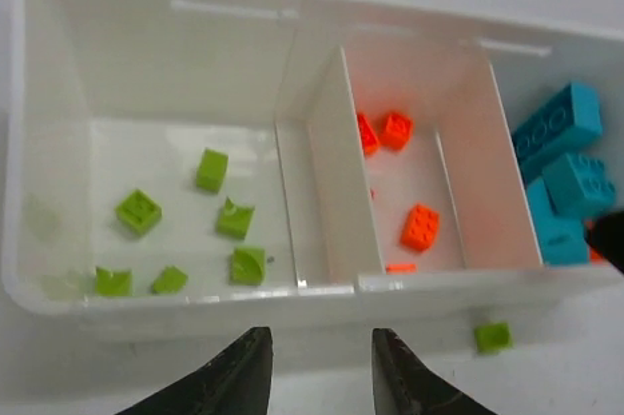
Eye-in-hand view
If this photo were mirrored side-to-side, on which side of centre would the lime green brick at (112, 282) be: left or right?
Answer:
right
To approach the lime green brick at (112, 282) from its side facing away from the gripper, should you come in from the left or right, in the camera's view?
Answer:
left
